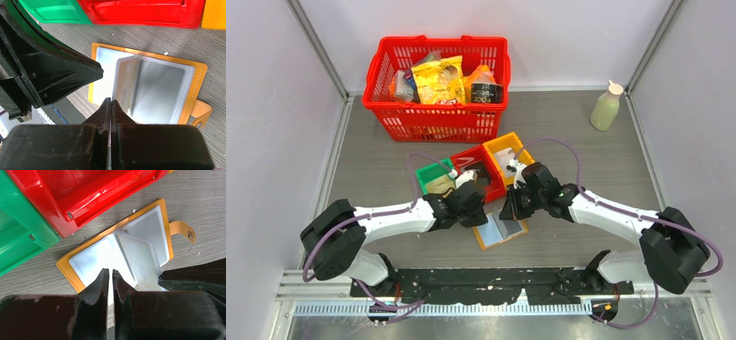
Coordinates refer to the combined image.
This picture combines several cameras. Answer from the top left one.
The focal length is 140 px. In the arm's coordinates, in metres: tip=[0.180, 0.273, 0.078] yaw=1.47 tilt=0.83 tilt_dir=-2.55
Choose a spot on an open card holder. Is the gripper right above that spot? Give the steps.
Open card holder: pixel (160, 86)
Spot straight below the gripper: (125, 94)
Error right in the image ≈ 0.035 m
Error up in the image ≈ 0.009 m
Image right, in the arm's axes = (cos(yaw), sin(yaw)) = (cos(1.47), sin(1.47)) = (0.101, 0.995)
Image up, in the arm's axes = (-sin(yaw), cos(yaw)) = (-0.995, 0.101)
Move = error right * image right + error up * image up = 0.035 * (0.101, 0.995) + 0.009 * (-0.995, 0.101) = (-0.005, 0.036) m
Target = tip + move = (0.180, 0.273) + (-0.005, 0.036) = (0.175, 0.309) m
Length of the move = sqrt((-0.005)^2 + 0.036^2) = 0.036 m
Lined up (within 0.02 m)? 0.036 >= 0.02, so no
